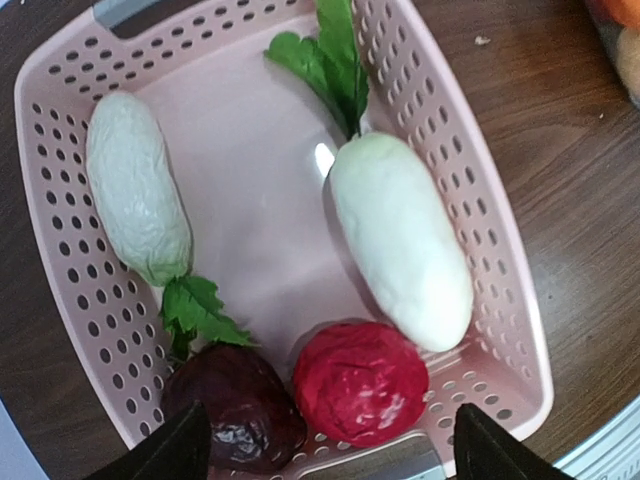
(1) Would a 11 centimetres advance of the gripper push its fingertips past the spot where they're even with the pink basket at pixel (487, 215)?
Solution: Yes.
(2) Are the fingers to the right of the white radish?
Solution: No.
(3) Is the pink basket at pixel (487, 215) to the left or right of the gripper in the image?
Solution: Right.
